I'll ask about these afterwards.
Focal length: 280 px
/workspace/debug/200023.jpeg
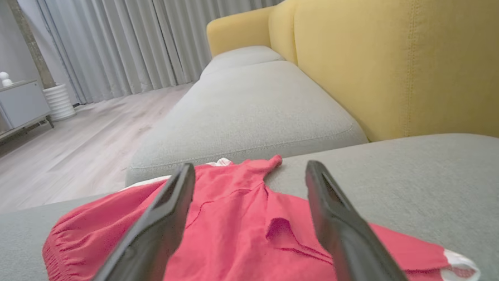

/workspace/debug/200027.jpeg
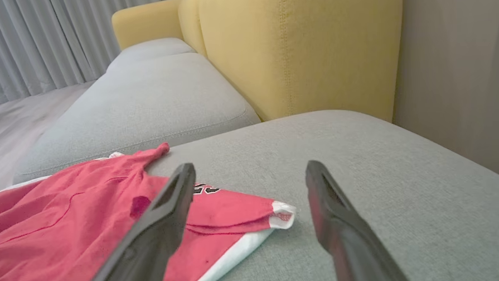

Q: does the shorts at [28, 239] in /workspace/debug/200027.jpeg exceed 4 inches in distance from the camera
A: Yes.
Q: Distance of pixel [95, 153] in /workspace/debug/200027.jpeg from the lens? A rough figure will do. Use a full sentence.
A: Pixel [95, 153] in /workspace/debug/200027.jpeg lies at roughly 22 inches from the camera.
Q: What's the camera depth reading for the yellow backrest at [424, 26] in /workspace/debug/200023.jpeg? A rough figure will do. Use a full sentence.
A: In camera coordinates, the yellow backrest at [424, 26] in /workspace/debug/200023.jpeg has a depth of 19 inches.
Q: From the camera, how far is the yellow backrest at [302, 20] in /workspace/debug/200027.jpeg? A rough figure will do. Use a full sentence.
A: The depth of the yellow backrest at [302, 20] in /workspace/debug/200027.jpeg is 21 inches.
